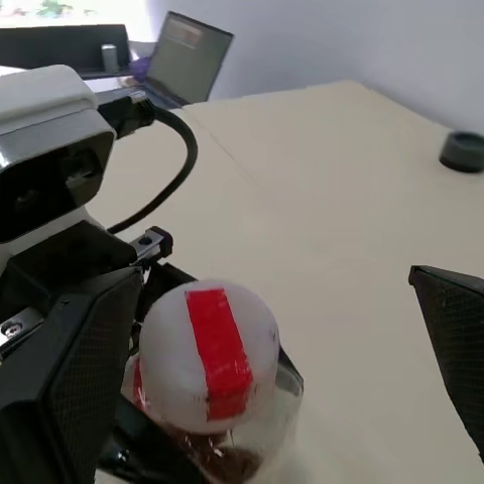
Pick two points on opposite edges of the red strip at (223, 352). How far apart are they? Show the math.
Actual size: about 1.1 cm
Opposite edges: (200, 356), (243, 349)
Size in the image = sqrt((243 - 200)^2 + (356 - 349)^2) = 44 px
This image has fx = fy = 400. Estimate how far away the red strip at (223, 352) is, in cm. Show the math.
Depth = focal length * actual size / size in the image = 400 * 1.1 / 44 = 10.0 cm
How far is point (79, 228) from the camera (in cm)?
16.6
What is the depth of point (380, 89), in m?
0.756
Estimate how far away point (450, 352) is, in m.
0.085
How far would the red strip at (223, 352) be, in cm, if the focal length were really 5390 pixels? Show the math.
Depth = focal length * actual size / size in the image = 5390 * 1.1 / 44 = 134.8 cm
